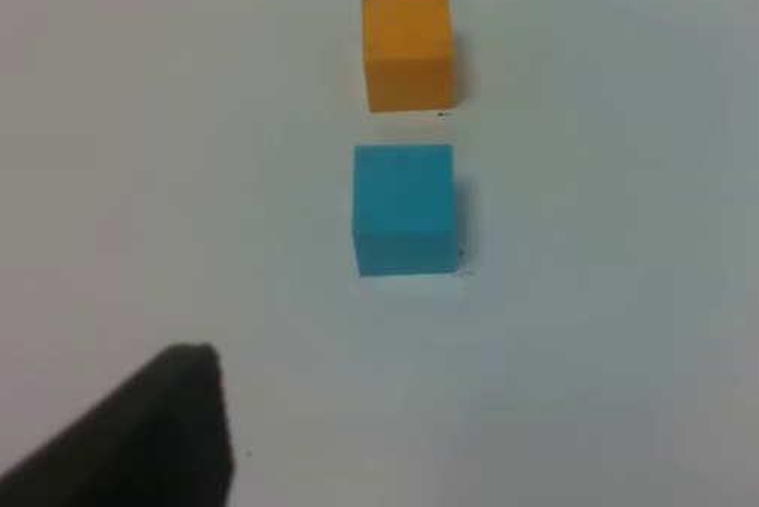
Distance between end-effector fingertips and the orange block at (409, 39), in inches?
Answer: 12.0 in
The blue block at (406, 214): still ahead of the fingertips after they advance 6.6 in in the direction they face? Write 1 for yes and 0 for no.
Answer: 1
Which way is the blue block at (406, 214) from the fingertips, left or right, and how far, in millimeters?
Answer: Left 32 mm
